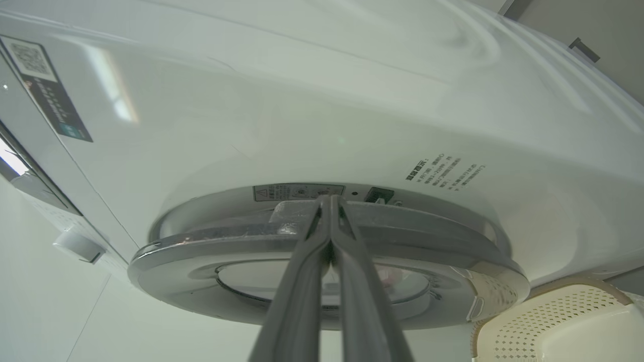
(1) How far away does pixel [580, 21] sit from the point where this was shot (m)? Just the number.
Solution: 0.477
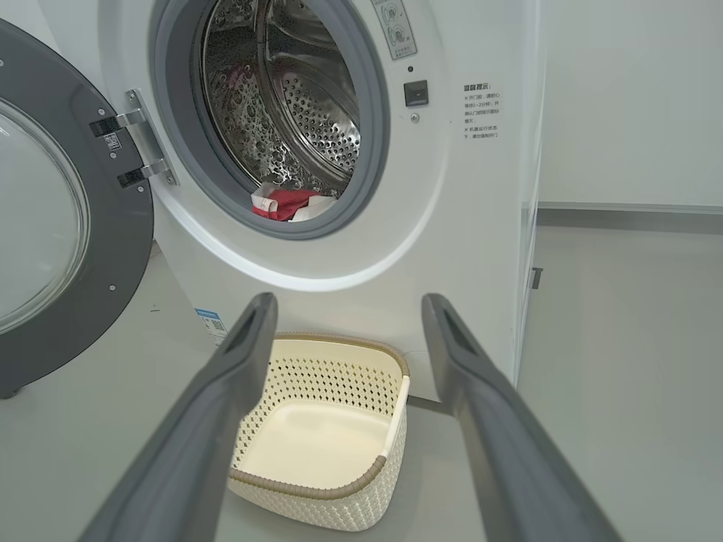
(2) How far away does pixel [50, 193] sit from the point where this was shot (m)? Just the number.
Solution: 0.373
